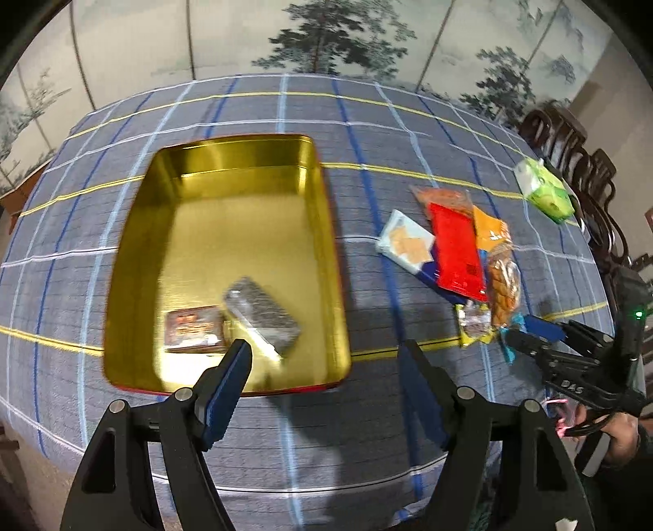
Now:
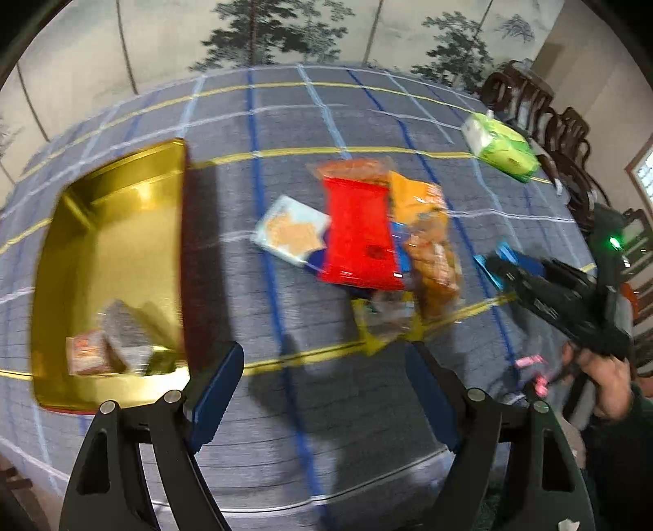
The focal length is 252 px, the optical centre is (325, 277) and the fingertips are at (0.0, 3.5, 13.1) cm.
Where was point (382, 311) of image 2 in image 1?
[473, 315]
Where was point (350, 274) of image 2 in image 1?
[457, 284]
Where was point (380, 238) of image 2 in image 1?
[473, 260]
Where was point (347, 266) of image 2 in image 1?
[454, 278]
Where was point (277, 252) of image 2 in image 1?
[398, 259]
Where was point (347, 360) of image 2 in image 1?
[449, 352]
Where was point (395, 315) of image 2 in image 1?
[480, 320]
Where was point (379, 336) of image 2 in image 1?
[470, 334]
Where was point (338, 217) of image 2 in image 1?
[443, 237]
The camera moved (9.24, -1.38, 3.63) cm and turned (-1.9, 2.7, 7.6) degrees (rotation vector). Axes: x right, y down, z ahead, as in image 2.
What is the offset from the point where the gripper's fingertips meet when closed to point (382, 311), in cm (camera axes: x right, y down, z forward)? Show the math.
Same point in image 1: (473, 315)
Lens distortion: too large to triangulate
Depth by eye ≈ 17.9 cm
Right of the camera = (x − centre x) × depth / focal length = (382 − 325) × 17.9 / 252 = 4.0 cm
Down from the camera = (y − centre y) × depth / focal length = (311 − 277) × 17.9 / 252 = 2.4 cm
Offset = (right, down, depth) − fingertips = (4.0, 2.4, 17.9) − (0.0, 3.5, 13.1) = (4.0, -1.1, 4.8) cm
Would the fingertips close on that exact spot? no
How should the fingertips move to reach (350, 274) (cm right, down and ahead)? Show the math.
Same point in image 1: (457, 284)
Lens distortion: too large to triangulate
Depth by eye ≈ 17.6 cm
Right of the camera = (x − centre x) × depth / focal length = (350 − 325) × 17.6 / 252 = 1.7 cm
Down from the camera = (y − centre y) × depth / focal length = (274 − 277) × 17.6 / 252 = -0.2 cm
Offset = (right, down, depth) − fingertips = (1.7, -0.2, 17.6) − (0.0, 3.5, 13.1) = (1.7, -3.7, 4.5) cm
Would the fingertips close on that exact spot? no
